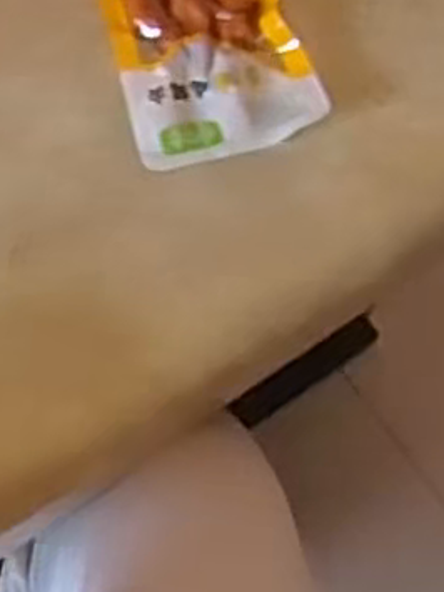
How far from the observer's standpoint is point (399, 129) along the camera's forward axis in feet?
1.68

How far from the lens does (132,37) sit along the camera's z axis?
20.03 inches

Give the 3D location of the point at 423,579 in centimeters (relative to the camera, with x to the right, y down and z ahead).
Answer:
(17.1, 24.3, 105.6)

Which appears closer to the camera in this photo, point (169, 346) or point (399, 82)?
point (169, 346)

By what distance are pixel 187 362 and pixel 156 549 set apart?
0.08 metres

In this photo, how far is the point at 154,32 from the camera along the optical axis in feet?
1.66

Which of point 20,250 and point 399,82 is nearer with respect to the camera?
point 20,250

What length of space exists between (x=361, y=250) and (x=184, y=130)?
0.09 meters

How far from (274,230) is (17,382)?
12.3 centimetres

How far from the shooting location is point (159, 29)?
50.6 centimetres

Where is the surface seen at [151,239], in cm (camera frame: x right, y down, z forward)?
(-2.9, -2.3, 47.8)

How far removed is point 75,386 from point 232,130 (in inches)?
5.16

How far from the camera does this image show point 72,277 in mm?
467

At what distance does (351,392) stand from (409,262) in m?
0.55

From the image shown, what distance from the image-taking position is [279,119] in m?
0.50

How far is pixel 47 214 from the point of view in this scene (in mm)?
477

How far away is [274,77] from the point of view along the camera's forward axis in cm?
50.9

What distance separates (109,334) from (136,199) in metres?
0.06

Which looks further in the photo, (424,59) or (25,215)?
(424,59)

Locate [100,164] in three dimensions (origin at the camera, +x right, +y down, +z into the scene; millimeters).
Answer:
(-51, -56, 491)

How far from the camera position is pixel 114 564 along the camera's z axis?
0.48 meters
